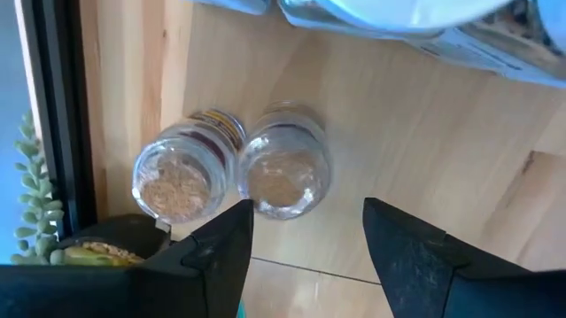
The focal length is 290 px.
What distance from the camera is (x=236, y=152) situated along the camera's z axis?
140mm

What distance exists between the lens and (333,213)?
180 millimetres

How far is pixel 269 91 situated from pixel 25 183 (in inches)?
7.61

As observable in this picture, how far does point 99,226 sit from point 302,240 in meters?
0.149

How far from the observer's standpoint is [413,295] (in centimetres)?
7.2

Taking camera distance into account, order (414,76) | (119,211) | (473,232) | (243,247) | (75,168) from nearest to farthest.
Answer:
1. (243,247)
2. (414,76)
3. (473,232)
4. (75,168)
5. (119,211)

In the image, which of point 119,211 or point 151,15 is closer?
point 151,15

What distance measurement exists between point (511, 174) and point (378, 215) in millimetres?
126

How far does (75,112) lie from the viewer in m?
0.203

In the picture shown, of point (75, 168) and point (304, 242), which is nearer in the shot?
point (304, 242)

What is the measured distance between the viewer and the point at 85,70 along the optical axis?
0.200m

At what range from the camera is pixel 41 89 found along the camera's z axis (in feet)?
0.623

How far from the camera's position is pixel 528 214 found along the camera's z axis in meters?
0.224

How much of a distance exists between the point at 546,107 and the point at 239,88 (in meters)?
0.161

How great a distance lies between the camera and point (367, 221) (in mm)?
103

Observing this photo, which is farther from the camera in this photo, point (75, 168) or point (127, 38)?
point (75, 168)

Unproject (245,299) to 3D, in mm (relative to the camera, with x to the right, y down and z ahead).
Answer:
(-36, 137, 277)

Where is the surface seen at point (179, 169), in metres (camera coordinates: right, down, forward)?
(-0.039, 0.004, 0.108)

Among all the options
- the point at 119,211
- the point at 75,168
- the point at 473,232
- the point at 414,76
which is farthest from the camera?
the point at 119,211

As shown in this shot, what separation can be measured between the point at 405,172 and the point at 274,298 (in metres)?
0.184

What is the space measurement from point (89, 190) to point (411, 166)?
24.0 centimetres

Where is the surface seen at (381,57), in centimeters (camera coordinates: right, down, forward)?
(4.9, -5.1, 14.3)

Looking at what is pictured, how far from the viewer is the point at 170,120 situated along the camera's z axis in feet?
0.680
